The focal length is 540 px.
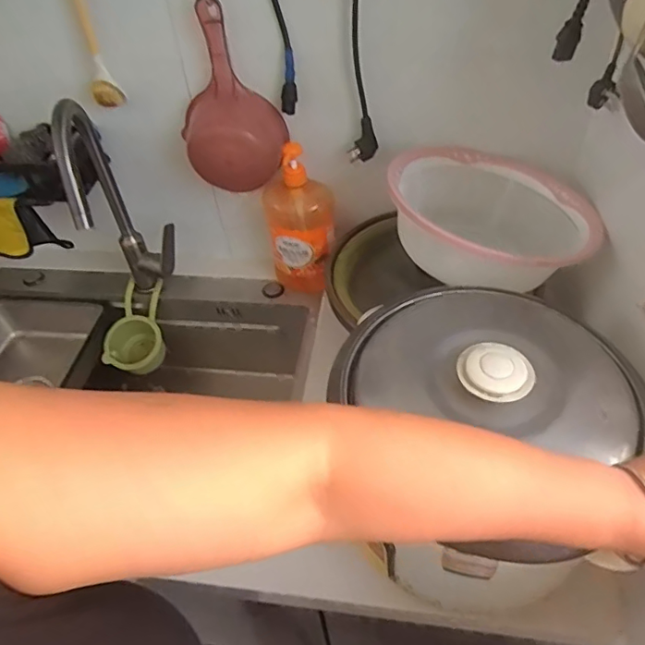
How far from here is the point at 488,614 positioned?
1.875 feet

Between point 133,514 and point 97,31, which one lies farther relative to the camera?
point 97,31

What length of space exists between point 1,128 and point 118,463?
87.6 cm

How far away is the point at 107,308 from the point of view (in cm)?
101.2

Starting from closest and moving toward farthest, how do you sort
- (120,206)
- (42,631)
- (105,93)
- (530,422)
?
(42,631), (530,422), (105,93), (120,206)

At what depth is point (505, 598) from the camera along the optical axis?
1.844ft

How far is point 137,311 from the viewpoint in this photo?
1.00m

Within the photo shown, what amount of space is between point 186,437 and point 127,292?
0.79 metres

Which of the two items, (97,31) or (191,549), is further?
(97,31)

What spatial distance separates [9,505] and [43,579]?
4.0 cm

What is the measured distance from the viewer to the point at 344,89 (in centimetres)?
80.1

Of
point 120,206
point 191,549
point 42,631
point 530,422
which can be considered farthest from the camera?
point 120,206

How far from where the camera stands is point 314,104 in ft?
2.66

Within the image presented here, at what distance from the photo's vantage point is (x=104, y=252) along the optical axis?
104.8 centimetres

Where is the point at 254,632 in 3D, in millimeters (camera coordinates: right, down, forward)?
(-158, 722, 1246)

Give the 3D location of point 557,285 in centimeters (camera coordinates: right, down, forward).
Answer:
(32.3, -5.1, 73.6)

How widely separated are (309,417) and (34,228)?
74.9 cm

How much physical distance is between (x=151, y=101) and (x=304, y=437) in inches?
36.38

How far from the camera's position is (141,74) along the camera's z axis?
976mm

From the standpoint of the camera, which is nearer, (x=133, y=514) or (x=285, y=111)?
(x=133, y=514)

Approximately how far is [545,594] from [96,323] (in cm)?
85.2

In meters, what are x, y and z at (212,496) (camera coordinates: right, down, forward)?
(-0.056, 0.090, 0.276)

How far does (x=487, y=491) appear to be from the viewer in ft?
1.08
